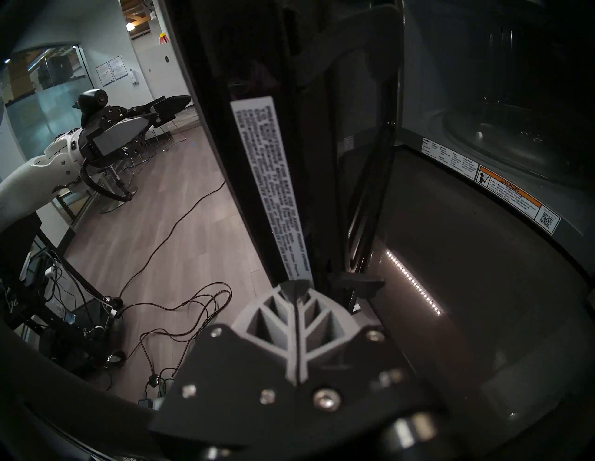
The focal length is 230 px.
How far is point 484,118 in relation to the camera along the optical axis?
1.211 ft

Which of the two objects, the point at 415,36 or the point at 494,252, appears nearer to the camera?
the point at 494,252

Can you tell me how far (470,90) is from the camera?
1.361 ft

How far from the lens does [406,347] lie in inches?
7.21

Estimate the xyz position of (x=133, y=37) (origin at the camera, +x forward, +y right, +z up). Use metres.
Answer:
(3.257, -2.989, 3.490)

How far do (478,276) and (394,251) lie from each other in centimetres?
9.4

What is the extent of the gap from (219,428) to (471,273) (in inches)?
10.63

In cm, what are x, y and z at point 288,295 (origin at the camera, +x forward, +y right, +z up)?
(10.3, -0.3, -3.2)

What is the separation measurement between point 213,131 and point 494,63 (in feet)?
2.167

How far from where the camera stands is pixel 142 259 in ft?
5.564

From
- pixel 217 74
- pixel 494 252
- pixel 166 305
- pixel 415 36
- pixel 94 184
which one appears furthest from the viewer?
pixel 166 305

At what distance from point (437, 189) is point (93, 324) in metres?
1.644

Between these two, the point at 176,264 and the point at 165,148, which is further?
the point at 165,148

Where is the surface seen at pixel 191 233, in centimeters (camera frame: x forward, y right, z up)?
(181.5, -84.9, -6.7)

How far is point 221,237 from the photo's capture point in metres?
1.701

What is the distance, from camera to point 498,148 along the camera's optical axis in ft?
0.935

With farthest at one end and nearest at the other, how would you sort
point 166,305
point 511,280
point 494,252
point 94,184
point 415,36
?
point 166,305 > point 415,36 > point 94,184 > point 494,252 > point 511,280

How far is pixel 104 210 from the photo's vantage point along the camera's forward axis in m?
2.572

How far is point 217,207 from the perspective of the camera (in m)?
2.038

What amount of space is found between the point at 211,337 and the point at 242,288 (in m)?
1.306

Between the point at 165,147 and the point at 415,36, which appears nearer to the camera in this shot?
the point at 415,36

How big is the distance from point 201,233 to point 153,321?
0.759 meters

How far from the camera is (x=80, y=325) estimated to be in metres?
1.055
